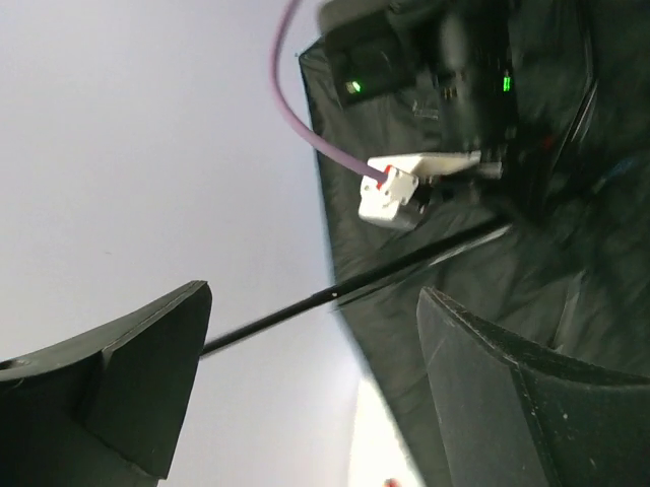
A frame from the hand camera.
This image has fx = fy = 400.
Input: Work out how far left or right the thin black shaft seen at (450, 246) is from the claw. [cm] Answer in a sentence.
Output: The off-center distance of the thin black shaft seen at (450, 246) from the gripper centerline is 17.7cm to the right.
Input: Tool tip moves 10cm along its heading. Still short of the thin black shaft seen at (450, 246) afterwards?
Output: Yes
